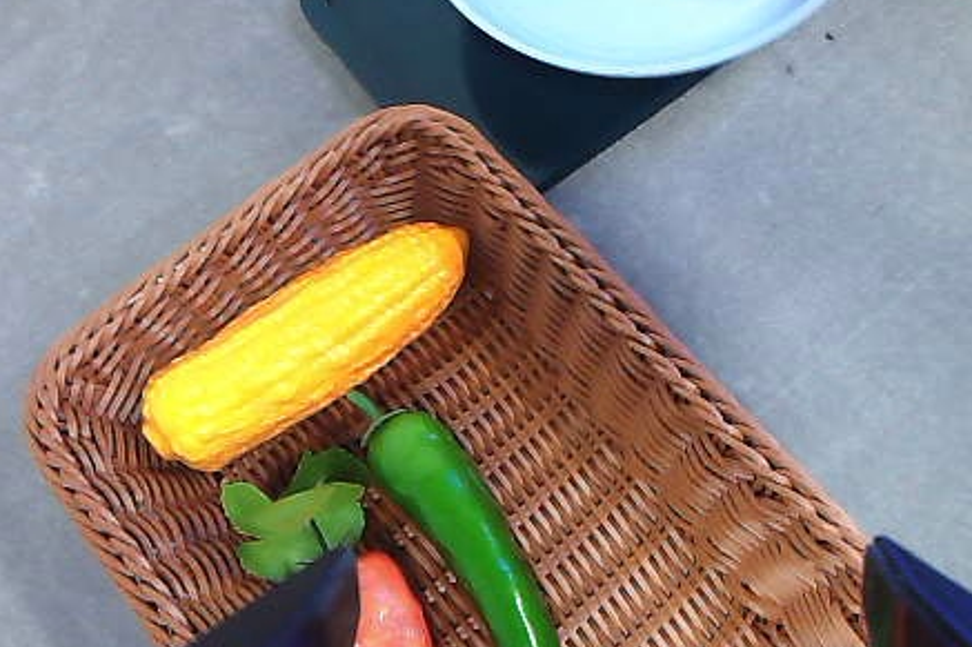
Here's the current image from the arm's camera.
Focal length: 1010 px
Q: Tap the yellow corn cob on its side nearest the green pepper seen at column 474, row 561. Does it scoot left or right as the camera sees it?
A: Left.
Q: In a vertically flipped version of this photo, is the yellow corn cob on the left or right?
A: Left.
